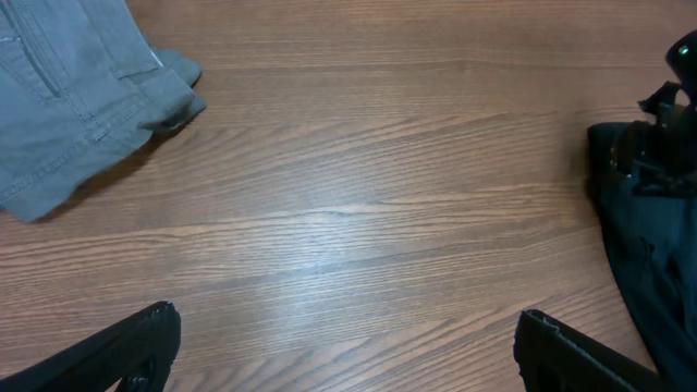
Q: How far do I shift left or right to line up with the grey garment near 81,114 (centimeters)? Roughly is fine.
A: Measured sideways from the fingers, the position of the grey garment near 81,114 is 26 cm left.
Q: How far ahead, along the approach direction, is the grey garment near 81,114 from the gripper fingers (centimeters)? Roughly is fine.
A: Along the gripper's pointing direction, the grey garment near 81,114 lies ahead of the fingertips by 27 cm.
